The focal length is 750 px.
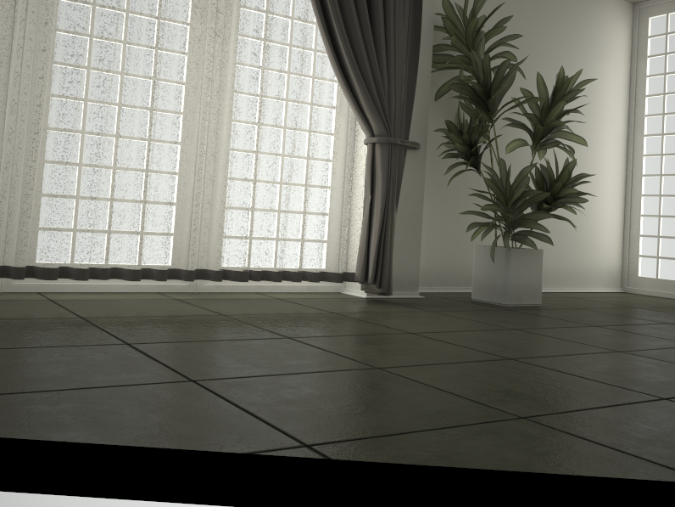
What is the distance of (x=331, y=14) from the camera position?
13.2 feet

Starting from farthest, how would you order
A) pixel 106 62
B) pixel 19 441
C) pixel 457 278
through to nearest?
pixel 457 278
pixel 106 62
pixel 19 441

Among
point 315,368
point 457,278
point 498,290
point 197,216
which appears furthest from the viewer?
point 457,278

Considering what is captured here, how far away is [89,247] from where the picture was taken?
141 inches

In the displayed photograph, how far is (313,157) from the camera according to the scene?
13.8 feet

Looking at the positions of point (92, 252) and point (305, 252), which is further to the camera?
point (305, 252)

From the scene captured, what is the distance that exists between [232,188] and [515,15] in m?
2.82

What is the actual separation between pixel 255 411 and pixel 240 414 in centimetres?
4

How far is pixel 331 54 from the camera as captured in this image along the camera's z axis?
13.4 ft

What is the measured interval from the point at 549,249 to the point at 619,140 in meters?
1.25

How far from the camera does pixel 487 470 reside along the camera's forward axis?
1.79 meters

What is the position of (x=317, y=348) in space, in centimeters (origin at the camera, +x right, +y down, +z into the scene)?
(-7, 33, 270)

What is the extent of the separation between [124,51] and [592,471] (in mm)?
3012

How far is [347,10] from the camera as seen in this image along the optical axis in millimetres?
4071

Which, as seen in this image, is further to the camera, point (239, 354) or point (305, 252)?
point (305, 252)

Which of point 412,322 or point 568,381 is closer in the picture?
point 568,381

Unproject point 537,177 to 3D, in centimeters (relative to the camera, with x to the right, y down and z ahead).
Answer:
(127, -48, 469)

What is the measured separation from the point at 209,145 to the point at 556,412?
256 cm

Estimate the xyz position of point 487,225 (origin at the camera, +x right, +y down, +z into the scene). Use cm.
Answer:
(93, -17, 465)

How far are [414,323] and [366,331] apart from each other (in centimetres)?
43

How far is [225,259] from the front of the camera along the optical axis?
408 cm

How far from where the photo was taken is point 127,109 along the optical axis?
3.69 meters

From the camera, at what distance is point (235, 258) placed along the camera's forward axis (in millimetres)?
4037
